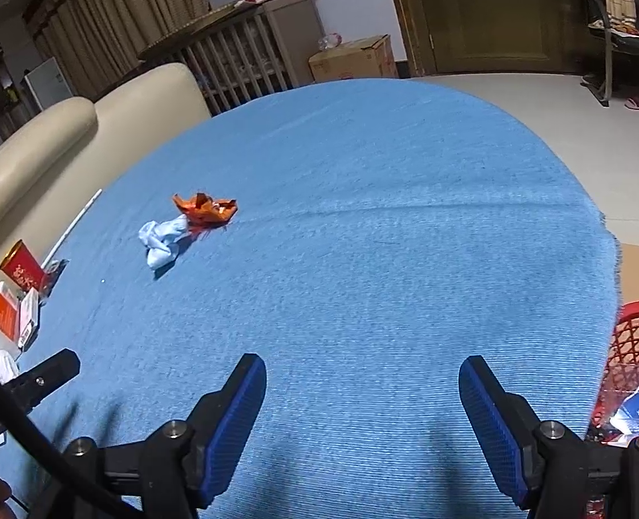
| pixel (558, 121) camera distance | 1.384 m |
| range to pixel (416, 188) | 0.295 m |
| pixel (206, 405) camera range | 0.089 m |
